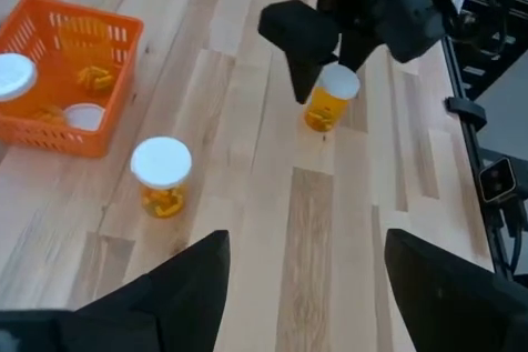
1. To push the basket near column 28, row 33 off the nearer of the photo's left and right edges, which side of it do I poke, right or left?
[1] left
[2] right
[2] right
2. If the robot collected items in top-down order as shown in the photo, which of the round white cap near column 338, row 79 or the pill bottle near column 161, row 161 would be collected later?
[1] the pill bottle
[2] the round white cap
[1] the pill bottle
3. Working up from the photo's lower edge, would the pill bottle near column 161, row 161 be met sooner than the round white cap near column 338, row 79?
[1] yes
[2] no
[1] yes
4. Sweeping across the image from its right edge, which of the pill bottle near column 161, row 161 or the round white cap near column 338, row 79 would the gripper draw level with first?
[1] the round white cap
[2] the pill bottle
[1] the round white cap
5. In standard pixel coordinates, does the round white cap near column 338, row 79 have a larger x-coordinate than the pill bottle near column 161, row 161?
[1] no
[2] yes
[2] yes
